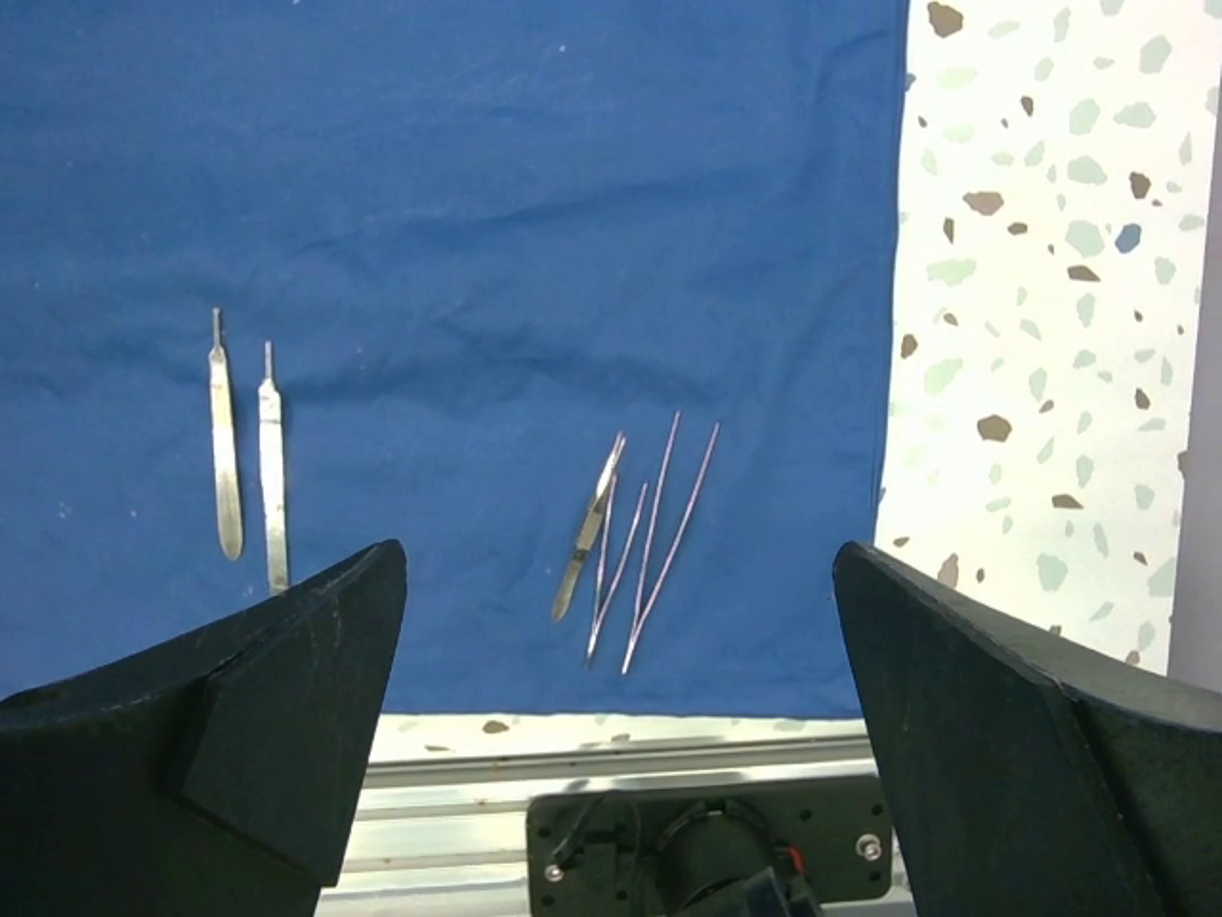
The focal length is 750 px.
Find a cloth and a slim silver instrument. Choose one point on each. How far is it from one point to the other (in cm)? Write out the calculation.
Cloth: pixel (516, 230), depth ≈ 34.9 cm
Slim silver instrument: pixel (218, 367), depth ≈ 34.8 cm
Difference in the image plane ≈ 15.3 cm
Depth difference = 34.9 − 34.8 = 0.1 cm
Straight-line distance = √(difference in the image plane² + depth difference²) = √(15.3² + 0.1²) = 15.3 cm
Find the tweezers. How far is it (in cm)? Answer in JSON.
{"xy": [596, 511], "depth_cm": 37.1}
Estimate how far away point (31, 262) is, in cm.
33.4
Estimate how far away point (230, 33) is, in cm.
32.9
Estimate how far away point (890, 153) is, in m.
0.36
